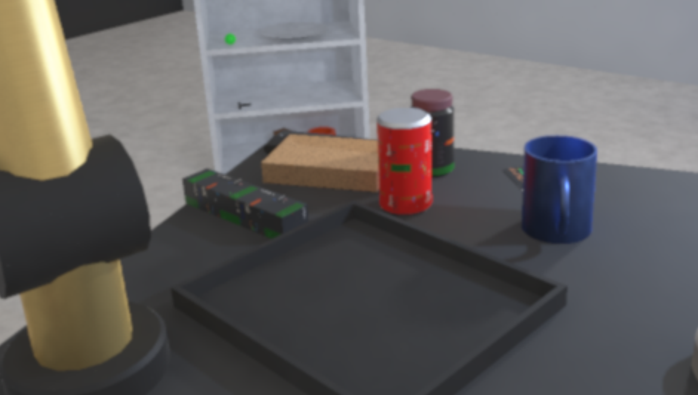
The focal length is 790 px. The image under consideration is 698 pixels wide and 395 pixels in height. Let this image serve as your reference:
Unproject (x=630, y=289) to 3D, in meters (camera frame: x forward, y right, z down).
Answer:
(0.804, 0.289, 0.094)

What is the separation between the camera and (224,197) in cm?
97.9

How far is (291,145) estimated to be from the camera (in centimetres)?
112.9

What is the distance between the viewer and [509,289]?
2.663 feet

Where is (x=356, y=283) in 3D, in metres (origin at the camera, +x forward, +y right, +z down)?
(0.839, 0.009, 0.090)

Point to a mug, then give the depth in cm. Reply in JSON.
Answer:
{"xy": [559, 188], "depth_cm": 86.5}

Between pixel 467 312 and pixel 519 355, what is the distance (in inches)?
3.05

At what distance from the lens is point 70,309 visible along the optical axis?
2.162ft

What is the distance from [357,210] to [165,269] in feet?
0.767

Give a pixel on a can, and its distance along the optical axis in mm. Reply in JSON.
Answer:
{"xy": [403, 160], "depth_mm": 942}

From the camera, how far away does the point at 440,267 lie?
0.859m

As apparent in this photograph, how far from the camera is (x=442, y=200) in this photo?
1.013 meters

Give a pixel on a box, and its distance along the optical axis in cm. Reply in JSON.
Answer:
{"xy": [323, 163], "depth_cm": 106.4}

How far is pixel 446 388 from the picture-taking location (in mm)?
664

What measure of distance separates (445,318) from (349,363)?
0.111m

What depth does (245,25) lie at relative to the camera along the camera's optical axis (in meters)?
2.752
